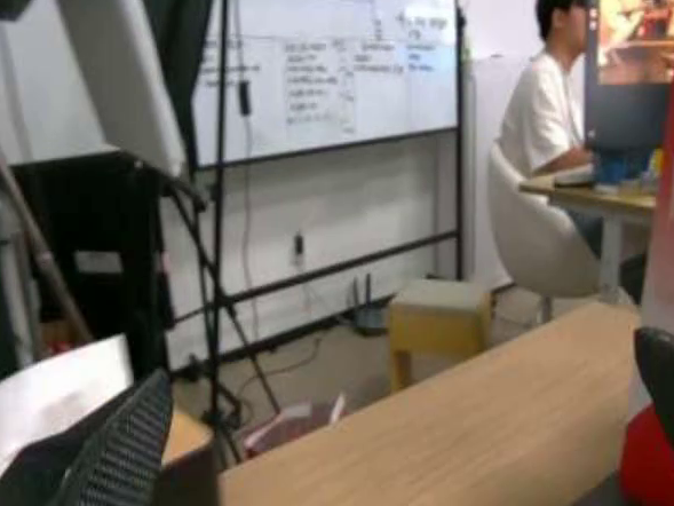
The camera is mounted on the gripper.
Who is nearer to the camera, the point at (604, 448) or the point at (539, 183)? point at (604, 448)
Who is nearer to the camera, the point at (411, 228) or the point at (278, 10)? point at (278, 10)
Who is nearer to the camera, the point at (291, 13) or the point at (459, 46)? point at (291, 13)
